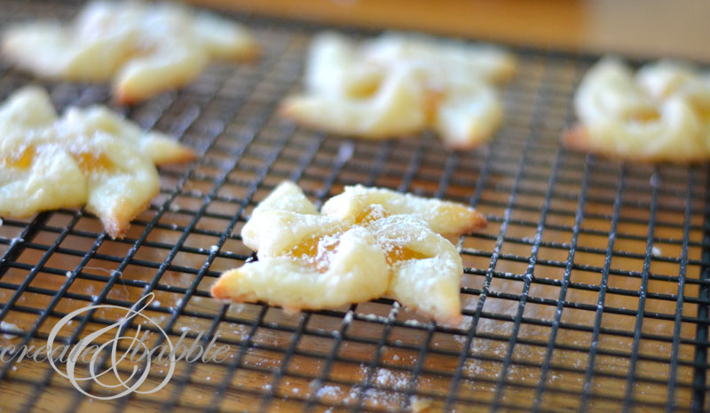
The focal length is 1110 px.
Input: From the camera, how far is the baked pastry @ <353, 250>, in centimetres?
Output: 28.1 centimetres
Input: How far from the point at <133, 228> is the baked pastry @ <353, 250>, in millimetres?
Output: 76 millimetres
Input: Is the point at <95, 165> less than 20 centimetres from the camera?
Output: Nope
